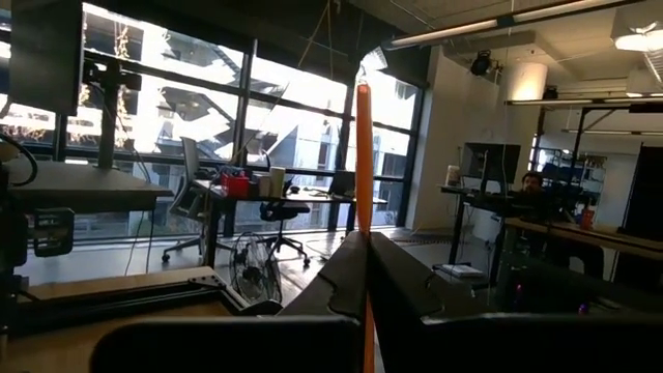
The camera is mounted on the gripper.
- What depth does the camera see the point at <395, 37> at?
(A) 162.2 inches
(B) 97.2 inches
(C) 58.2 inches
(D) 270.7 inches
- A
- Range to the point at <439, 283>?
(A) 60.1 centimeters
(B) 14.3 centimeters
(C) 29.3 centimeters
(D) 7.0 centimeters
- D
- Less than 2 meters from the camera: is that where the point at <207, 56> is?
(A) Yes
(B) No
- B
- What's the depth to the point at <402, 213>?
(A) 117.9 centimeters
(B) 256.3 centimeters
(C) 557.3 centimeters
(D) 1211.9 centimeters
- C
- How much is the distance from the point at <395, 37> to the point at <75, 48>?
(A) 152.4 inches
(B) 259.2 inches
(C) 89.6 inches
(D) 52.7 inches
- A
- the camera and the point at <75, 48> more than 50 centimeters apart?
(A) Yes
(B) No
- A
